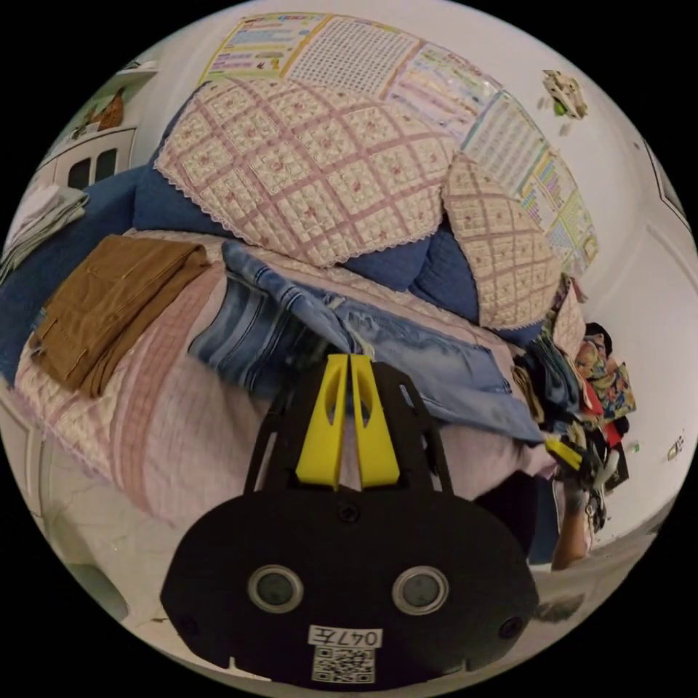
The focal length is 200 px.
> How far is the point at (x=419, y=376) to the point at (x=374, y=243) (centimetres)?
approximately 48.9 cm
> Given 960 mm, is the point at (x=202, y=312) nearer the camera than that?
yes
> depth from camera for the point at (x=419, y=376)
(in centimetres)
approximately 57.5 cm
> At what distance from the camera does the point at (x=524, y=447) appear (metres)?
approximately 0.599 m
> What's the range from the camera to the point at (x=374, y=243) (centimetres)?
approximately 67.3 cm
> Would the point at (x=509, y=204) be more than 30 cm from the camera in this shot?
yes
